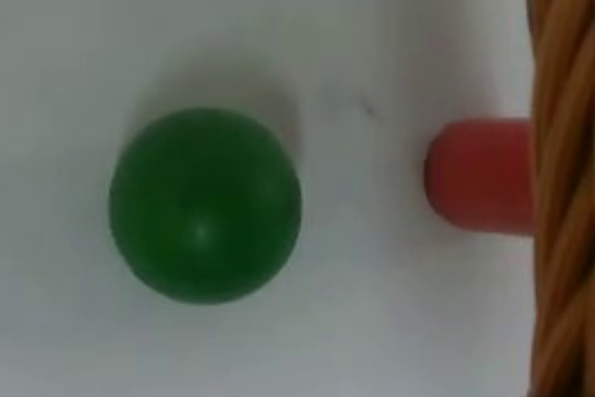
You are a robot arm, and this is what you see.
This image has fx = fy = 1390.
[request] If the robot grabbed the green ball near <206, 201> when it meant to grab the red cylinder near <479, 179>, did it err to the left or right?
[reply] left
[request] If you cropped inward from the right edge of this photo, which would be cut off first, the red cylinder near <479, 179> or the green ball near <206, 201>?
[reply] the red cylinder
